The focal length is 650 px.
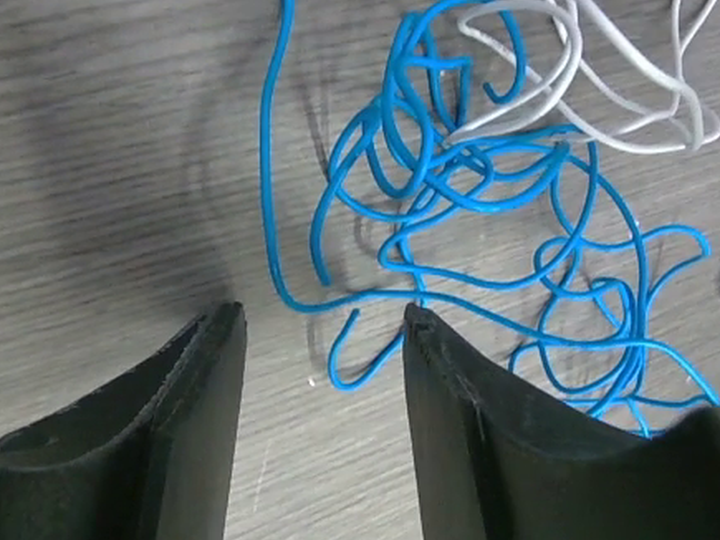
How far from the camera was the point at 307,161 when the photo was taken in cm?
14.3

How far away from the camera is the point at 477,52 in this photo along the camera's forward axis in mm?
151

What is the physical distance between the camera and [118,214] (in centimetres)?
12.9

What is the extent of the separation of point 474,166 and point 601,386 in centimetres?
12.1

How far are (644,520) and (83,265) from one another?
0.116m

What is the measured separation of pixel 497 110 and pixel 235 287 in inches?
2.88

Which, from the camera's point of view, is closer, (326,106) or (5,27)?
(5,27)

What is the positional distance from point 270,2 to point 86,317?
0.246ft

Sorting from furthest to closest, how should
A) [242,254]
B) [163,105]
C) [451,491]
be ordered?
[242,254] → [163,105] → [451,491]

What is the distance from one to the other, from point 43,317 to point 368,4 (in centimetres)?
9.3

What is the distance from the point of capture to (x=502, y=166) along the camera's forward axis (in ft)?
0.560

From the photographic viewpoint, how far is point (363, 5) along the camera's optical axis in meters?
0.133

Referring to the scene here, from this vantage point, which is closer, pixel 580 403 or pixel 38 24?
pixel 38 24

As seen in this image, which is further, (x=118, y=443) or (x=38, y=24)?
(x=38, y=24)

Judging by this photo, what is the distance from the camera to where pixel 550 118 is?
17.1cm

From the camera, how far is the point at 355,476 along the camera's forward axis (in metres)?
0.199

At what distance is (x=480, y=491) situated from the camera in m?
0.074

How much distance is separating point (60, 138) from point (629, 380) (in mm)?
206

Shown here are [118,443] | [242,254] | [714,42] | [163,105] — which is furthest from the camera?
[714,42]

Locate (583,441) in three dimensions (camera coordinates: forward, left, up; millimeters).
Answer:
(72, -24, -18)

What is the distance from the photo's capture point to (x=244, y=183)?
13.8cm

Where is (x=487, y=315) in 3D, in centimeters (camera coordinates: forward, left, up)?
(18.6, -3.6, -1.3)

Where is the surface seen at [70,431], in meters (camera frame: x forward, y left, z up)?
(0.074, 0.033, -0.019)
